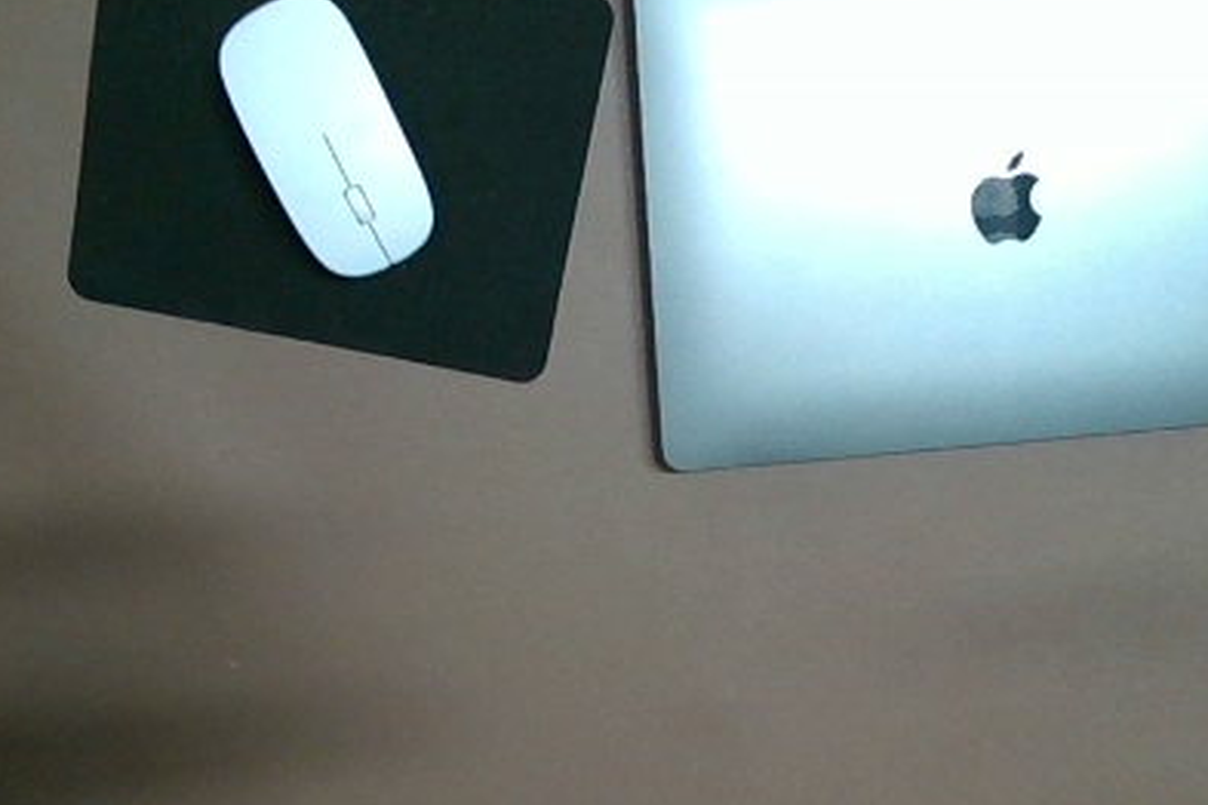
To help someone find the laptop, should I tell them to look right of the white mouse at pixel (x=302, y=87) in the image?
yes

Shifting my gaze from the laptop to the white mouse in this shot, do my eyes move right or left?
left

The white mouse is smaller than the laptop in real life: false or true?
true

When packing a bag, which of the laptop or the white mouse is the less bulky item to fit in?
the white mouse

